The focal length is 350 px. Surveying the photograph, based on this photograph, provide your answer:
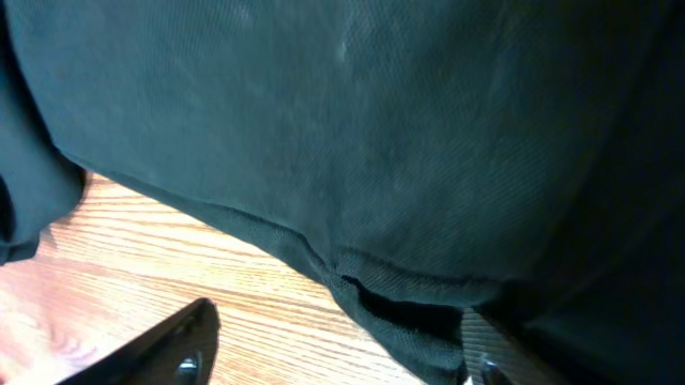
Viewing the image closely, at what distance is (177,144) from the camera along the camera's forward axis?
0.121m

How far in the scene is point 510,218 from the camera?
7.5 centimetres

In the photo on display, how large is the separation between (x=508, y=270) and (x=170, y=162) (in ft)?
0.383

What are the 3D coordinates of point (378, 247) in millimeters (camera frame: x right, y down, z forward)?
(11, 16, 96)

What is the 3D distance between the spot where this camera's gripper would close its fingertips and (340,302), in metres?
0.025

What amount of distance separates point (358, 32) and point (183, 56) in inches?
2.07

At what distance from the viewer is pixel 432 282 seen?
92mm

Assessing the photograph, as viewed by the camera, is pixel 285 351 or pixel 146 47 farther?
pixel 285 351

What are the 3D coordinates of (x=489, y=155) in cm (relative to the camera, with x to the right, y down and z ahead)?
(3.1, -0.7, 7.2)

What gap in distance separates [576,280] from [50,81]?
0.180 metres

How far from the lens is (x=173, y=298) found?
20.1 cm

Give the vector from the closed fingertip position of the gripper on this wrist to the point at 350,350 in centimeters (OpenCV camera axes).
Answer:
(0.5, 3.0, 4.6)

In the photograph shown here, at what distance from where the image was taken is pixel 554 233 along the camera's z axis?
0.246 ft

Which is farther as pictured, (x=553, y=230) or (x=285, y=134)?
(x=285, y=134)

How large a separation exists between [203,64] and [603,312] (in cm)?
11.7

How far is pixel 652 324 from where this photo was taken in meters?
0.075

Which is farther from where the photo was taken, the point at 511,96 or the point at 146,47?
the point at 146,47

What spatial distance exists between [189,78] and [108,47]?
3.0 centimetres

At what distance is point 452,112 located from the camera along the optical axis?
72mm

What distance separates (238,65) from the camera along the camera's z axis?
90mm

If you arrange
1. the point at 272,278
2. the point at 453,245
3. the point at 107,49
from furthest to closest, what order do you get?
the point at 272,278 → the point at 107,49 → the point at 453,245

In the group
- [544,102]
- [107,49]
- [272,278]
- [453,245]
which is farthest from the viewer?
[272,278]

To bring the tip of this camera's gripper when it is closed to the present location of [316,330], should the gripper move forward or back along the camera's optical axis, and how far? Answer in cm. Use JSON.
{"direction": "forward", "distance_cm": 5.2}

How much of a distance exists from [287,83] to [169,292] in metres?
0.167

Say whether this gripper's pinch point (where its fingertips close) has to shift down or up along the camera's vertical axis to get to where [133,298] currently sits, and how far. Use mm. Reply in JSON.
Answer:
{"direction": "down", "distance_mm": 37}

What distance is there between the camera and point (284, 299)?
0.150 metres

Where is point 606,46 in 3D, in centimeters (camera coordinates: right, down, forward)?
(4.5, -2.4, 5.7)
